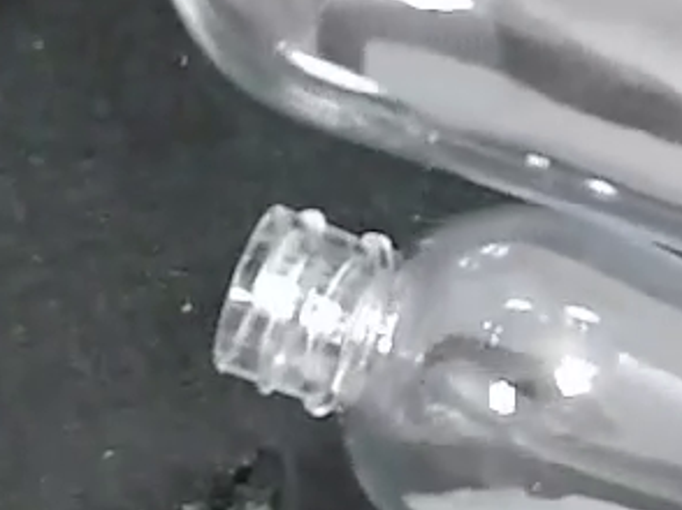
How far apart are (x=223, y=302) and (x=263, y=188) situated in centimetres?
1.5

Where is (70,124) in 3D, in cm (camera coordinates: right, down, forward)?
(-2.9, -1.4, 11.9)

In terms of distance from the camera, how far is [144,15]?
4.56 inches

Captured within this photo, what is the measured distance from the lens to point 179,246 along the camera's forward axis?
4.91 inches

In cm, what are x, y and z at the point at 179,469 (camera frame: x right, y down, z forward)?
(-2.1, 2.7, 13.5)

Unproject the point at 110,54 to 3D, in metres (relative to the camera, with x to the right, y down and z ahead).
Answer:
(-0.025, -0.021, 0.117)

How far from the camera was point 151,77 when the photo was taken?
118 mm

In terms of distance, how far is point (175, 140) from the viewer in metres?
0.120

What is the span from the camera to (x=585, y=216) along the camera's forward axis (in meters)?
0.117

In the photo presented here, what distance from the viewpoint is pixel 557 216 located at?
0.386 ft

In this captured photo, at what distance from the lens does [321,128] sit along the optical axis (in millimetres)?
120

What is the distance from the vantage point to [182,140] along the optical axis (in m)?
0.120

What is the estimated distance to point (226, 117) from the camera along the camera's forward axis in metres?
0.120
